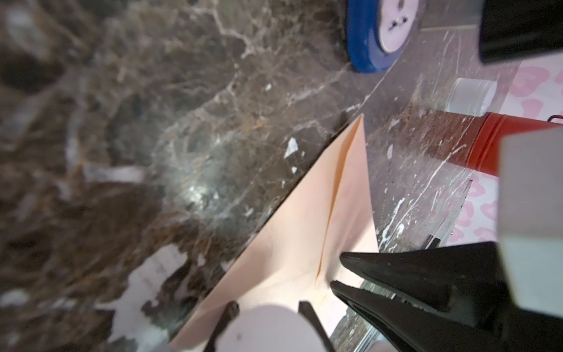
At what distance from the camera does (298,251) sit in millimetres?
112

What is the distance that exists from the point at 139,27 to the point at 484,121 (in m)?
0.488

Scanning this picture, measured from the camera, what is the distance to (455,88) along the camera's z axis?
203 mm

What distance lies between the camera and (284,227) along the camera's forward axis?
98 mm

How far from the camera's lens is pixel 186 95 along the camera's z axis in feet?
0.176

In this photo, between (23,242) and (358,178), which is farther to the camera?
(358,178)

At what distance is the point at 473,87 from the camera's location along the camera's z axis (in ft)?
0.638

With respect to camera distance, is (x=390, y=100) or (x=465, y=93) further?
(x=465, y=93)

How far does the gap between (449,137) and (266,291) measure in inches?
10.08

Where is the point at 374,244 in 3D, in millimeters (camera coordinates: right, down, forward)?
(77, 54, 199)

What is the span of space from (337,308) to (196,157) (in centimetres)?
18.2

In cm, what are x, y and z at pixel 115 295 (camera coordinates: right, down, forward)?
(-4.3, 2.9, 5.7)

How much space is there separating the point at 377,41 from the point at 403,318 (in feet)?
0.377

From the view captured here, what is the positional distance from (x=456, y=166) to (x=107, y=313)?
432 millimetres

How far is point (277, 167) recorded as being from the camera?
8.4 centimetres

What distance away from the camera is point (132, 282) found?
0.059 metres

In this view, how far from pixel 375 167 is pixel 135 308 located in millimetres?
135

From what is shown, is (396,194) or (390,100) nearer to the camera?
(390,100)

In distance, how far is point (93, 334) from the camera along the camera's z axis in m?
0.056

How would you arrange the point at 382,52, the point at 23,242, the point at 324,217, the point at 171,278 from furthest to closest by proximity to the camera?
the point at 324,217
the point at 382,52
the point at 171,278
the point at 23,242

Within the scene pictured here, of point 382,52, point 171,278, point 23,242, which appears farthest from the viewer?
point 382,52

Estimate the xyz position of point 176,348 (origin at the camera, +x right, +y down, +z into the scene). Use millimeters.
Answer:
(-37, 57, 79)

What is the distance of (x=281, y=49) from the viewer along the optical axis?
68 mm
